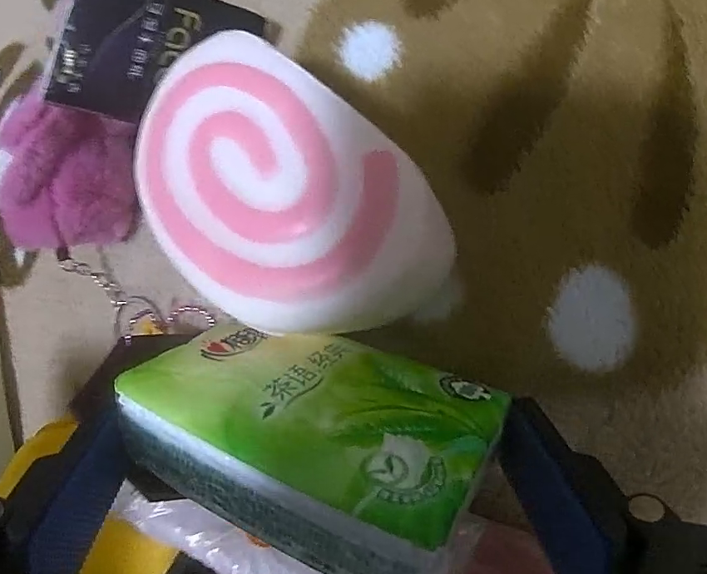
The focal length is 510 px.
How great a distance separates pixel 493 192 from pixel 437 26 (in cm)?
5.5

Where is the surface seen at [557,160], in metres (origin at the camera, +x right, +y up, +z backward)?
(0.055, 0.033, -0.127)

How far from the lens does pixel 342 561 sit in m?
0.083

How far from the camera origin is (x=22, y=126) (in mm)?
135

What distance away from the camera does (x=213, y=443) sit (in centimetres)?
8.9

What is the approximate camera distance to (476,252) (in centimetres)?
13.6

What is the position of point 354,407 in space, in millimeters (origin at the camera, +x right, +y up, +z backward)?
(0, -24, -100)

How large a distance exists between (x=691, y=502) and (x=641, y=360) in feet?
0.141

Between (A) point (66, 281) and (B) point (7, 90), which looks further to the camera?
(B) point (7, 90)

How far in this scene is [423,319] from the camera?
0.141m

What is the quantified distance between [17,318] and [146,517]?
0.161m

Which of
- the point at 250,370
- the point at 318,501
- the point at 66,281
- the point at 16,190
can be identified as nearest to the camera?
the point at 318,501

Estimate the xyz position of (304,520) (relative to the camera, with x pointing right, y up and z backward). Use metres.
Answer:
(-0.008, -0.041, -0.083)

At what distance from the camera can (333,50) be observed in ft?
0.507

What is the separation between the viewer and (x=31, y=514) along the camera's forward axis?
66 millimetres

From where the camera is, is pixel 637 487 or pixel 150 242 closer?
pixel 637 487

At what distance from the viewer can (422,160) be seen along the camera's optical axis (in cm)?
14.2

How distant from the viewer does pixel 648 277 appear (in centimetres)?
11.6

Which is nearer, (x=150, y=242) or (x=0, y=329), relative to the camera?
(x=150, y=242)

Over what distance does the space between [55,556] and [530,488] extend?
0.298 feet

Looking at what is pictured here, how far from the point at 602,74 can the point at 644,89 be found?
13mm

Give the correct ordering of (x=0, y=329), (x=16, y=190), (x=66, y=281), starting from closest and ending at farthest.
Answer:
(x=16, y=190)
(x=66, y=281)
(x=0, y=329)

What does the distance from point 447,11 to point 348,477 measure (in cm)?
13.2
